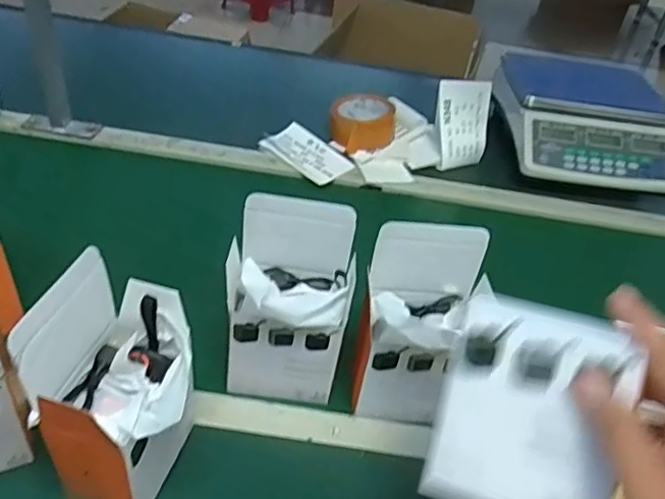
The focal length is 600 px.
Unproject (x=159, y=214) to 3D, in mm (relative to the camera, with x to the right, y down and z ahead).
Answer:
(-314, -64, 1083)

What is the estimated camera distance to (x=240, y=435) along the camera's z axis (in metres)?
0.52

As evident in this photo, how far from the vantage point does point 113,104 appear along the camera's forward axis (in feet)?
4.18

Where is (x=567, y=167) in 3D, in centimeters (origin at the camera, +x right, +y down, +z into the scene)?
(34.3, -12.0, 87.0)

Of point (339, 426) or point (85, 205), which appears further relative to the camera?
point (85, 205)

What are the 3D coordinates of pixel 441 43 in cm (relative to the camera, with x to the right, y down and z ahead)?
(31.2, -59.0, 170.7)

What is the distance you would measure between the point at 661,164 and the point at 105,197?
35.03 inches

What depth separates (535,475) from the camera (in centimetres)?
32.9

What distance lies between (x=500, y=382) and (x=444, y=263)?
7.69 inches

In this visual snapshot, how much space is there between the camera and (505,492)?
33.6cm

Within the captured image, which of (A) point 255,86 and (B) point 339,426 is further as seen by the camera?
(A) point 255,86

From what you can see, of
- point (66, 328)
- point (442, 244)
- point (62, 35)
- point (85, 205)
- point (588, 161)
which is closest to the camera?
point (66, 328)

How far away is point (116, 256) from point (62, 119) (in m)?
0.32

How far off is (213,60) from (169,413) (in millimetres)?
1060

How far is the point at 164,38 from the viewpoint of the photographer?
1.26m

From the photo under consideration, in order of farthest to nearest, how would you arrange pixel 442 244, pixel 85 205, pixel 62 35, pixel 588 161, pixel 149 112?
pixel 149 112, pixel 62 35, pixel 85 205, pixel 588 161, pixel 442 244

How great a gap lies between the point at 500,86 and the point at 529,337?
77.2 cm

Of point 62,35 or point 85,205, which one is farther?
point 62,35

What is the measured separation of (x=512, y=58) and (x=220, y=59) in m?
0.64

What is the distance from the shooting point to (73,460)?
41.6cm

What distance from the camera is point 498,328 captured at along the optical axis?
339 millimetres

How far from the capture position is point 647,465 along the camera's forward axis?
0.28 metres

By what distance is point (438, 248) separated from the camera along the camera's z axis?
1.682ft
